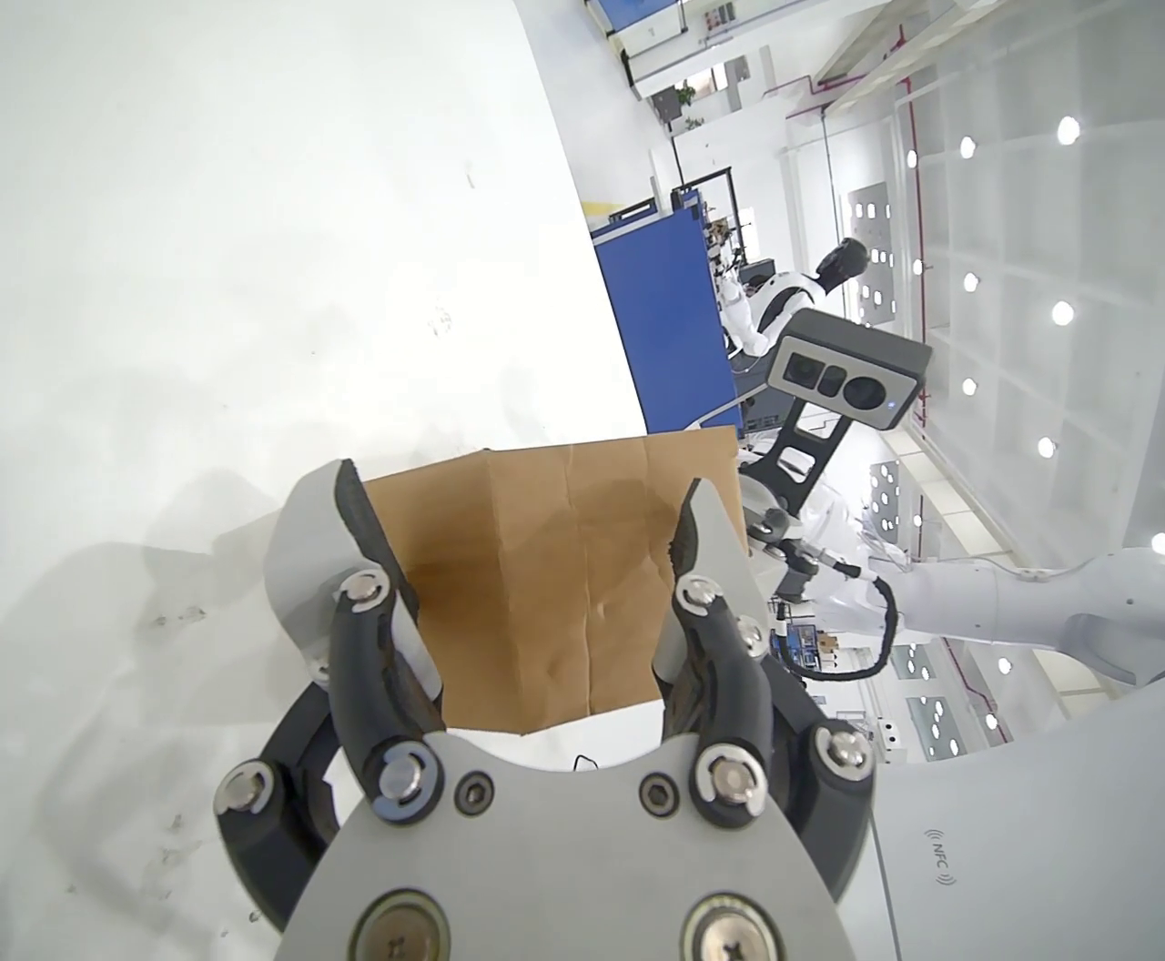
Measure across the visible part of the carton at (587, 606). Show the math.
Real span ~ 8.4 cm
Edge pixels: (546, 448), (615, 709)
Span in pixels = sqrt((615 - 546)**2 + (709 - 448)**2) = 270 px
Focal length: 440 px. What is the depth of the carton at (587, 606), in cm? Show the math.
Distance = focal length * real span / span in pixels = 440 * 8.4 / 270 = 13.7 cm
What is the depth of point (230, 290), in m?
0.143
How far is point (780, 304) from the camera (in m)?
2.200
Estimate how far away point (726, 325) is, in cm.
231.9
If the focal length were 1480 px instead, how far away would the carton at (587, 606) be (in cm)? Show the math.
Distance = focal length * real span / span in pixels = 1480 * 8.4 / 270 = 46.0 cm
